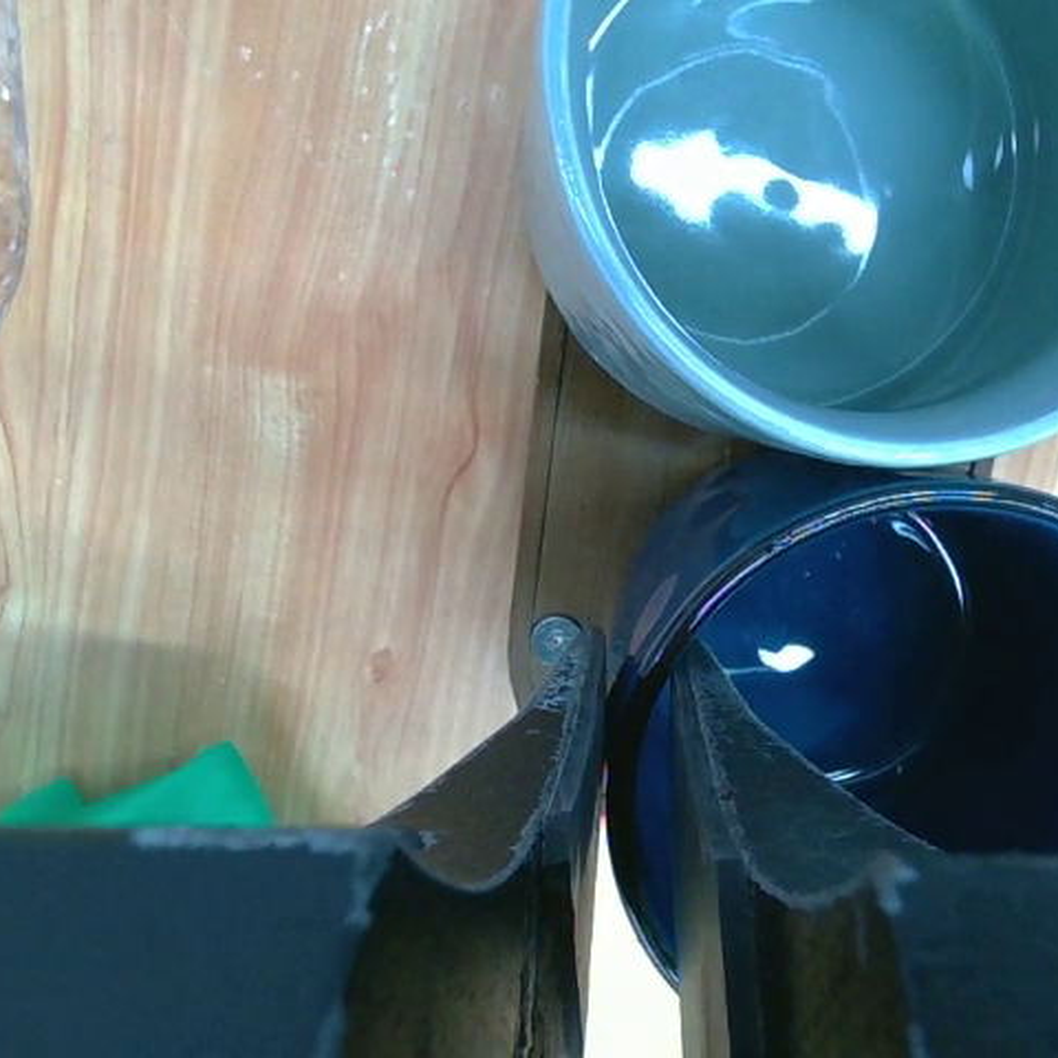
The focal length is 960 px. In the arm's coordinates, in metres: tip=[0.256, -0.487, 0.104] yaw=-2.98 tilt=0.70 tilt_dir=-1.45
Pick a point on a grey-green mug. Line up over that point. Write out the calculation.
Grey-green mug: at (900, 208)
Spot straight below the gripper: (626, 541)
Offset right in the image ≈ 0.057 m
Offset up in the image ≈ 0.077 m
Image right, in the arm's axes = (cos(yaw), sin(yaw)) = (cos(-2.98), sin(-2.98)) = (-0.987, -0.161)
Image up, in the arm's axes = (-sin(yaw), cos(yaw)) = (0.161, -0.987)
Move = offset right × image right + offset up × image up = 0.057 × (-0.987, -0.161) + 0.077 × (0.161, -0.987) = (-0.044, -0.085) m
New position = tip + move = (0.256, -0.487) + (-0.044, -0.085) = (0.212, -0.572) m
Distance to move = √((-0.044)² + (-0.085)²) = 0.096 m
Lined up before moving (within 0.02 m)? 0.096 ≥ 0.02, so no
